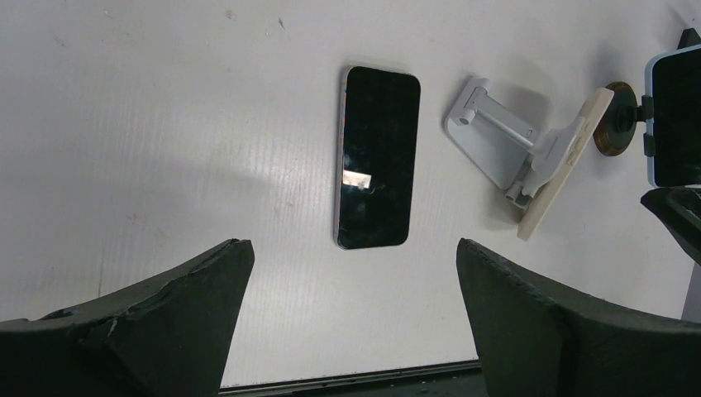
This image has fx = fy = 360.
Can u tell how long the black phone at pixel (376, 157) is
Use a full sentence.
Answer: Along its longest axis, the black phone at pixel (376, 157) measures 14.3 centimeters.
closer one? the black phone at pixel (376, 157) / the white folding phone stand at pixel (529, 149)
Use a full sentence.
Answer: In the depth comparison of the black phone at pixel (376, 157) and the white folding phone stand at pixel (529, 149), the closer one is the black phone.
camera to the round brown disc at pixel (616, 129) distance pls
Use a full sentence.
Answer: The range from the camera to the round brown disc at pixel (616, 129) is 44.8 centimeters.
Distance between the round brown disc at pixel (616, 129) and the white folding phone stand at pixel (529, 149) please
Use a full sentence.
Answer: The 3D distance between the round brown disc at pixel (616, 129) and the white folding phone stand at pixel (529, 149) comes to 19.6 centimeters.
